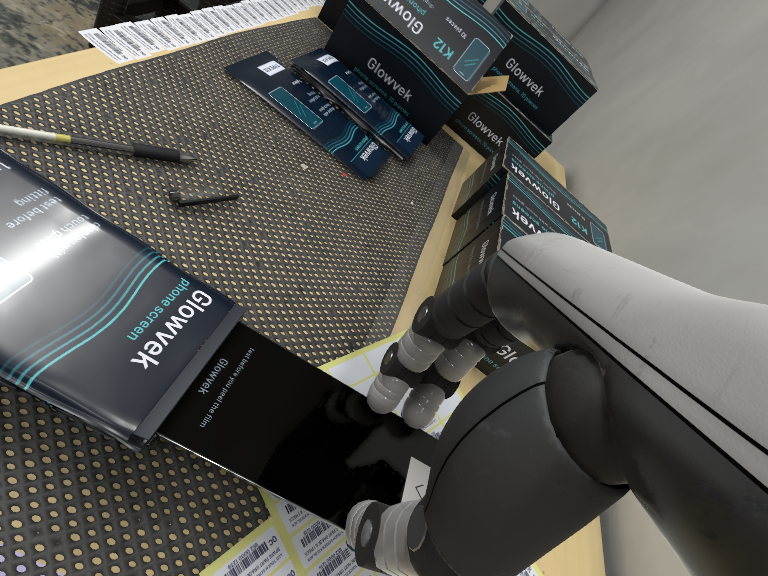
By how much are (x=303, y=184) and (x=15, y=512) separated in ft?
1.041

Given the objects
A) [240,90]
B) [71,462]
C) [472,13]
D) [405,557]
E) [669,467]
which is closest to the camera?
[669,467]

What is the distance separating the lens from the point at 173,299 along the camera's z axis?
0.217m

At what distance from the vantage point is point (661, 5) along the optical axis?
1.237 metres

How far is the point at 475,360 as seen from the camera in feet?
0.788

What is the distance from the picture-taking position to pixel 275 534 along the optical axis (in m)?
0.232

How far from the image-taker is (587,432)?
8.9 cm

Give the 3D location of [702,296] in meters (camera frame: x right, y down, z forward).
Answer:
(0.067, 0.002, 0.087)

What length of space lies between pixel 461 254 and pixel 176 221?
27.8 cm

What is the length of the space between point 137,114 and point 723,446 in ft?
1.347

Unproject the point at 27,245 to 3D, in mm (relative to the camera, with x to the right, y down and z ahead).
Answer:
(-164, -20, 191)

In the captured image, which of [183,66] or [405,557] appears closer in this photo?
[405,557]

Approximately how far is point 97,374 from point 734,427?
0.213 m

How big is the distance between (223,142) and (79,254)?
21.3 cm

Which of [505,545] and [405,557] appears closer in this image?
[505,545]

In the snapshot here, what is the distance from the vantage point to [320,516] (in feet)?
0.653

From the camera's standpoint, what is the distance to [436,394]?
0.806 feet

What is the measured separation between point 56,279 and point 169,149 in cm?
17.3

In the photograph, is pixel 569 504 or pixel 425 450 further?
pixel 425 450

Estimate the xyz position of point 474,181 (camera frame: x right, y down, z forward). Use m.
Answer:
(0.125, -0.147, 0.571)

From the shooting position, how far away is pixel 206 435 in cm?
19.3

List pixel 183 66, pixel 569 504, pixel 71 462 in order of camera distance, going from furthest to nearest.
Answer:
pixel 183 66 → pixel 71 462 → pixel 569 504

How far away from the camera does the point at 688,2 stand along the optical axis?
1076 millimetres
